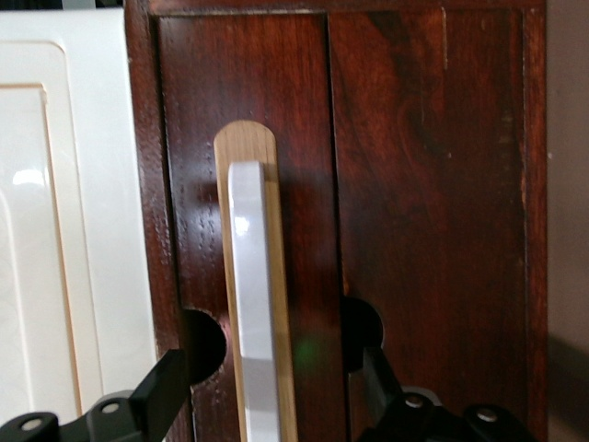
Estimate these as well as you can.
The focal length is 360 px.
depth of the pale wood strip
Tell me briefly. Roughly 165 mm from the viewpoint.
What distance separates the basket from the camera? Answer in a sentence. The camera can't see the basket from here.
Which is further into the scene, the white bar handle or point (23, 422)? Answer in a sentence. It would be the white bar handle.
